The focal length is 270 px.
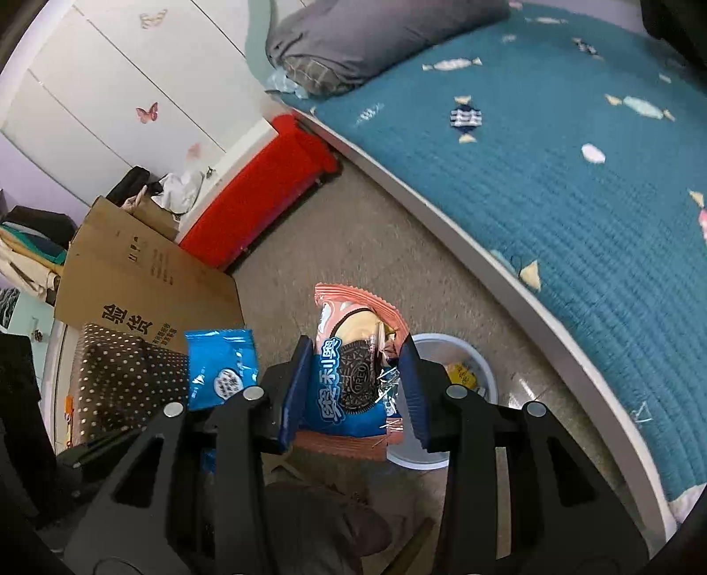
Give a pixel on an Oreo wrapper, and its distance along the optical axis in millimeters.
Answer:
[351,372], 109 millimeters

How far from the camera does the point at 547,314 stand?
10.10 inches

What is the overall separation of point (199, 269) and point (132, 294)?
375 mm

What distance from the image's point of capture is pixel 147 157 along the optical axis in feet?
3.313

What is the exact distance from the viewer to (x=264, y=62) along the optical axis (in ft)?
3.180

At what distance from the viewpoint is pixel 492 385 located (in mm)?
368

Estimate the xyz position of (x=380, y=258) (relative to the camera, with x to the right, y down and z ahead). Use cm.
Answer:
(8.8, -4.8, 93.0)

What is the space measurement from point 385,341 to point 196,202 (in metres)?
1.278

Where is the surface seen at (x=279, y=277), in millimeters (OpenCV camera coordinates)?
(-331, 18, 1157)

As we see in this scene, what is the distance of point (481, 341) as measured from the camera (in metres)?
0.646

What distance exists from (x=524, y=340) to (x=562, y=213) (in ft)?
1.444

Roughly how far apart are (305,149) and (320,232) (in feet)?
1.230

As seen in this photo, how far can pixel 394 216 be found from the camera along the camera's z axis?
3.213ft

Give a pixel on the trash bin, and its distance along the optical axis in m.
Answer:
(479, 361), 0.399 m

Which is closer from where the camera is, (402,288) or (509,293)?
(509,293)

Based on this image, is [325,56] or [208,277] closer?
[325,56]

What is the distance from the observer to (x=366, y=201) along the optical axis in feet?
3.558

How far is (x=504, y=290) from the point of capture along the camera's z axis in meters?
0.348

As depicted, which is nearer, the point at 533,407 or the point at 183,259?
the point at 533,407
